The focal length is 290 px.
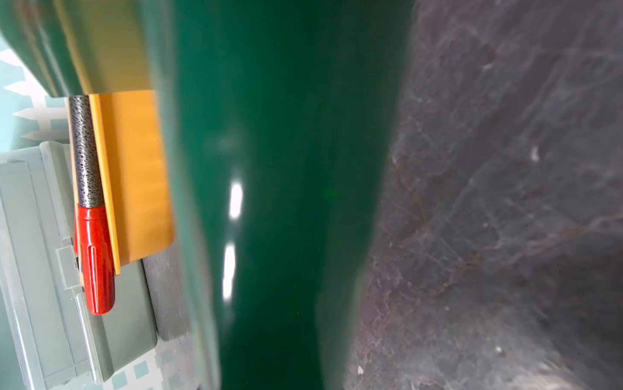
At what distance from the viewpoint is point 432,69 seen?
96 mm

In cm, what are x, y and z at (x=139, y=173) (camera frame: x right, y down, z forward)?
(-14.4, -1.7, 22.2)

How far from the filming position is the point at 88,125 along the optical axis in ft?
0.67

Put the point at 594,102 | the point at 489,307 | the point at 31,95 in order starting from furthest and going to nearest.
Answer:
the point at 31,95 > the point at 489,307 > the point at 594,102

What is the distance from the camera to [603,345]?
3.20 inches

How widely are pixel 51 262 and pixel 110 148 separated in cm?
41.8

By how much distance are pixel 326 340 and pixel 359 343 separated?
1.9cm

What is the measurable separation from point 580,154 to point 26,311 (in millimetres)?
661

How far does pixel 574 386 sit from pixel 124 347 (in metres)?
0.62

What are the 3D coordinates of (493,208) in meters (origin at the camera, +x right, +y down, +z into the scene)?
(0.051, 0.004, 0.092)

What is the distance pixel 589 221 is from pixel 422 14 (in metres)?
0.07

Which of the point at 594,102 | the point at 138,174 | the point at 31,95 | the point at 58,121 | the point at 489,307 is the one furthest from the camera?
the point at 58,121

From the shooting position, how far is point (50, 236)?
0.44m

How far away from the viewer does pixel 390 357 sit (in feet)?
0.42

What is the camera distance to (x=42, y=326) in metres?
0.42

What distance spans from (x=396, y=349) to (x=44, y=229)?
593mm

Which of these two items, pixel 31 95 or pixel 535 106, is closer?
pixel 535 106

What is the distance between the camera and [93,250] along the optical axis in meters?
0.23

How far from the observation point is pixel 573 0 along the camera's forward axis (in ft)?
0.24

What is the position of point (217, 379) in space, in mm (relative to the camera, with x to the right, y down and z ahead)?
(-25, 45, 71)

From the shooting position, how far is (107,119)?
18.1 centimetres

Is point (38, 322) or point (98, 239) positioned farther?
point (38, 322)
